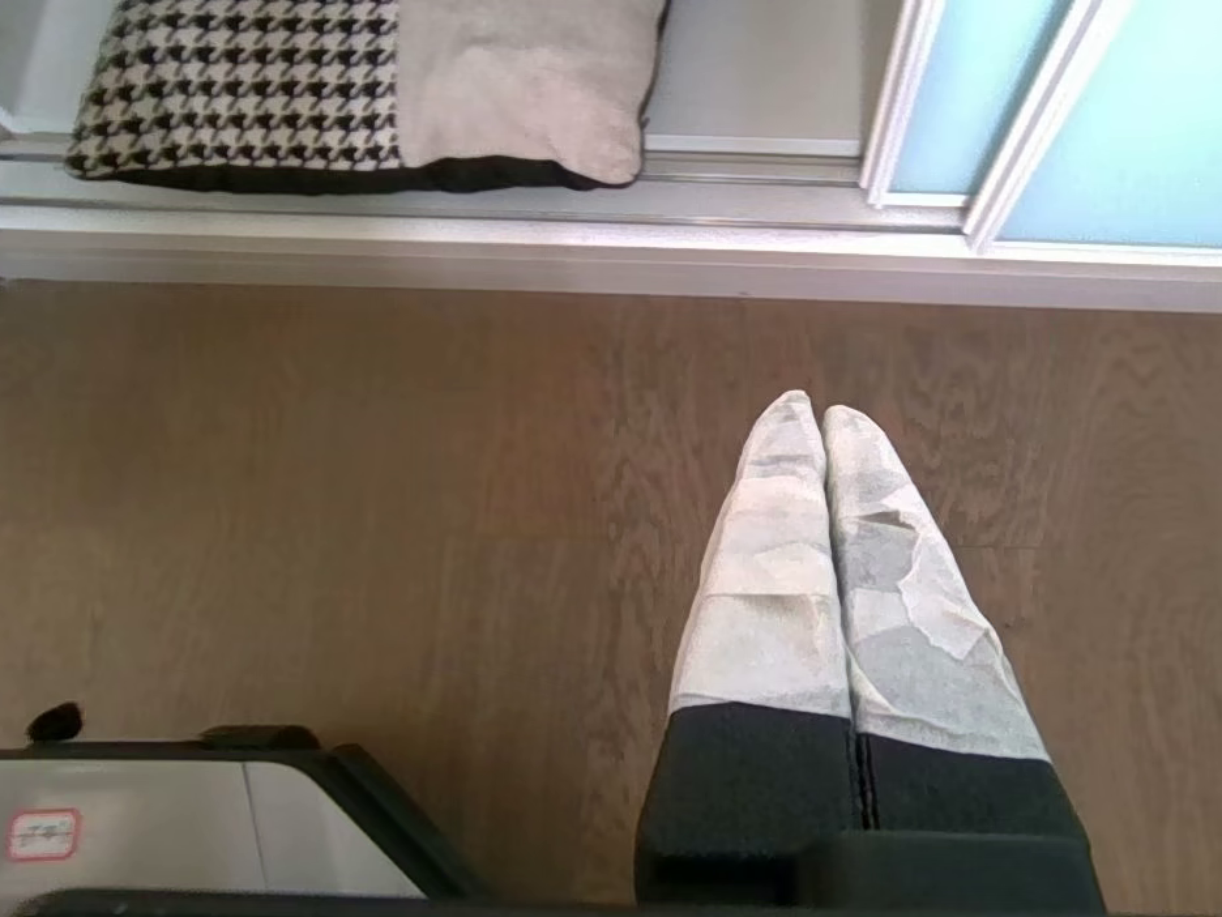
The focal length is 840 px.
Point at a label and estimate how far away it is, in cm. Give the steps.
Location: (39, 827)
Edge pixels: (7, 835), (77, 835)
Apparent span = 77 - 7 = 70 px
Real span ~ 3.5 cm
Depth = focal length * real span / apparent span = 840 * 3.5 / 70 = 42.0 cm
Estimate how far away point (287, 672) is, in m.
0.701
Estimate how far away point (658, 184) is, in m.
0.734
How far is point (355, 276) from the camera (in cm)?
77.5
